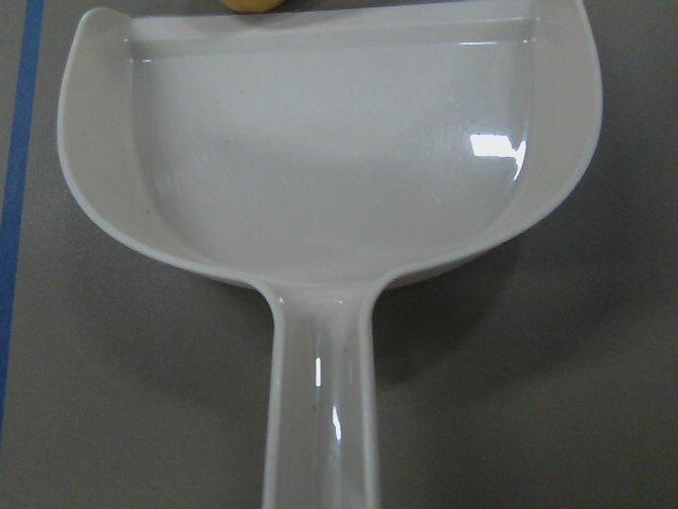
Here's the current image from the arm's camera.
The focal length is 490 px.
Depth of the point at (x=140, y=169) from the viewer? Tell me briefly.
The point at (x=140, y=169) sits 23.7 cm from the camera.
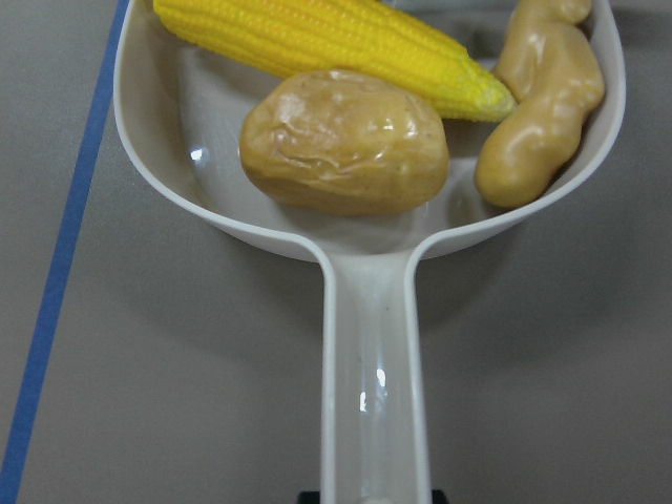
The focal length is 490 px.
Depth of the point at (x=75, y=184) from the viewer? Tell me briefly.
The point at (x=75, y=184) sits 24.6 cm from the camera.
